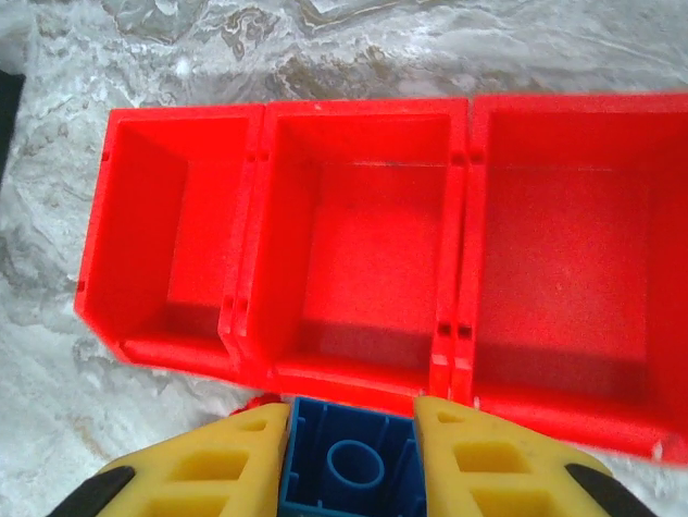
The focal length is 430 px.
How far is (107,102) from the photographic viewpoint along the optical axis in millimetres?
401

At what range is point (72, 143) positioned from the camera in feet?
1.333

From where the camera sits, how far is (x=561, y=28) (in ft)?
0.957

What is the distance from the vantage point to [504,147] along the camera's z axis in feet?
0.838

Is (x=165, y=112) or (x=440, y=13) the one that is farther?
(x=440, y=13)

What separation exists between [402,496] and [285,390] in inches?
7.95

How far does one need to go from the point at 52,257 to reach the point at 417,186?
34.2cm

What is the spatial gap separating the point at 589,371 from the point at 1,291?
50.4 centimetres

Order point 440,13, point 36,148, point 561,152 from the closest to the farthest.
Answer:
point 561,152 → point 440,13 → point 36,148

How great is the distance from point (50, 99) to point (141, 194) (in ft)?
0.704

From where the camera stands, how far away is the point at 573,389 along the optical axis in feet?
0.842

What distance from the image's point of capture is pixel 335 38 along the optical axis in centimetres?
34.1

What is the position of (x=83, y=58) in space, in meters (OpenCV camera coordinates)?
(-0.260, -0.199, 0.418)

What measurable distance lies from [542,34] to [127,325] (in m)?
0.364

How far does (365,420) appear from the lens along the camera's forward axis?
8.7cm

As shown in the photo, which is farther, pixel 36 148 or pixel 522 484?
pixel 36 148

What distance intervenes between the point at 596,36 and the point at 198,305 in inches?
13.68

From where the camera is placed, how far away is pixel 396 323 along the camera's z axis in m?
0.292

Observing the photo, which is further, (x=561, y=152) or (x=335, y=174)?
(x=335, y=174)

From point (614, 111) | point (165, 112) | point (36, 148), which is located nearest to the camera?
point (614, 111)

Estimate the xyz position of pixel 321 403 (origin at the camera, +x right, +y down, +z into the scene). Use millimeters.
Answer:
(-5, 30, 87)

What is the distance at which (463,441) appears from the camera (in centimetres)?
7.1

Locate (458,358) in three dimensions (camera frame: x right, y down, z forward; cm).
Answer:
(5.5, 4.8, 20.5)
